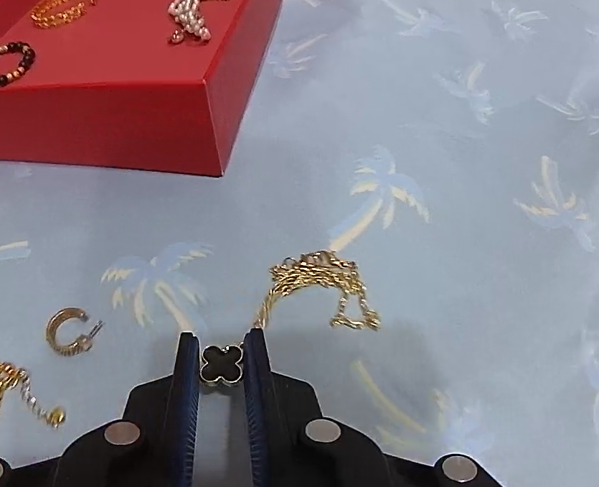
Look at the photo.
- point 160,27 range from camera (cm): 27
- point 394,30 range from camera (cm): 26
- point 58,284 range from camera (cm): 15
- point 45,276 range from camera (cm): 15
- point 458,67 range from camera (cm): 24
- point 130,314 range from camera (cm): 14
